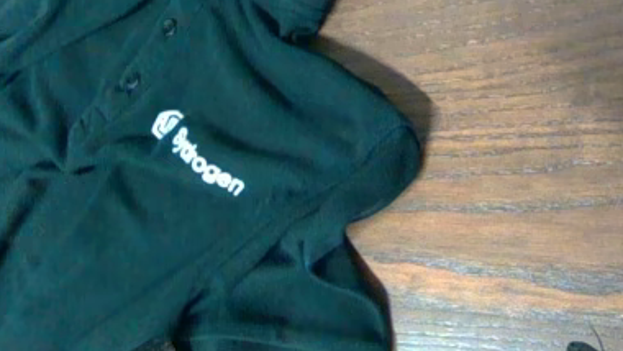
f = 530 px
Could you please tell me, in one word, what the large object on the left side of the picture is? Shirt
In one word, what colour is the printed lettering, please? White
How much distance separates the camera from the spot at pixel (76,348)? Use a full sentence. The image puts the spot at pixel (76,348) at a depth of 361 millimetres.
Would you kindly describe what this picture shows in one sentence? A dark green buttoned shirt with a white printed logo on it lies on a brown wood-grain surface.
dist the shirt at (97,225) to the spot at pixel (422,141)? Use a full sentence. The shirt at (97,225) and the spot at pixel (422,141) are 236 millimetres apart.
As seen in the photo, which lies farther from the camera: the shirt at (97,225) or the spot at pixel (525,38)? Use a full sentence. Seen from the camera, of the shirt at (97,225) and the spot at pixel (525,38) the further one is the shirt at (97,225).
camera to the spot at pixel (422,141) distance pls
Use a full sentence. From the look of it, the spot at pixel (422,141) is 270 millimetres from the camera.
